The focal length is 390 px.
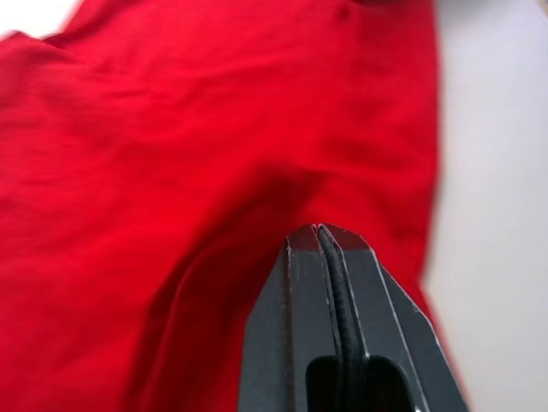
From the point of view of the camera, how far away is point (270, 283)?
0.231 feet

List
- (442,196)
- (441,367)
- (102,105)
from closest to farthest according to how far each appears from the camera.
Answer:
(441,367)
(442,196)
(102,105)

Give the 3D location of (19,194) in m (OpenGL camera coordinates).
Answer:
(-0.122, 0.006, -0.183)

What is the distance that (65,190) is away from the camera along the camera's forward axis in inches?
7.14

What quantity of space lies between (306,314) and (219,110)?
0.154 meters

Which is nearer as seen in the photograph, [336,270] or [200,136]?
[336,270]

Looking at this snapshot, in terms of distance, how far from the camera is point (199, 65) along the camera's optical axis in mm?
238

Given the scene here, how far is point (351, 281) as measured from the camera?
0.067m

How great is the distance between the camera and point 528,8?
21.0cm

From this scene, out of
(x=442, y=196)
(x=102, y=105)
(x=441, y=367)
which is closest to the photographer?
(x=441, y=367)

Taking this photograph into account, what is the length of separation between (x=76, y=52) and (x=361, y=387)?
0.846 feet

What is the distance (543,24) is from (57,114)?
269mm

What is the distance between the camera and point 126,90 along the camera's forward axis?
229 millimetres

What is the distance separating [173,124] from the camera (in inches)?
7.76

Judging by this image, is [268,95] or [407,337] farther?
[268,95]

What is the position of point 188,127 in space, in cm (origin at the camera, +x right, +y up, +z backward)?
(-4.3, 3.9, -19.2)

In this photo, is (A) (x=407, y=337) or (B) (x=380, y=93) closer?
(A) (x=407, y=337)

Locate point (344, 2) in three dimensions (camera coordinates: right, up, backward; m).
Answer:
(0.040, 0.117, -0.220)

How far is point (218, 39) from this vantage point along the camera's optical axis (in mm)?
236

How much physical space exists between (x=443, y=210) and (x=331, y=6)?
143mm

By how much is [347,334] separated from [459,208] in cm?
10.1

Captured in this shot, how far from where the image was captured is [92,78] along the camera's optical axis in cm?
23.3

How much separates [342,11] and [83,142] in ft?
0.523
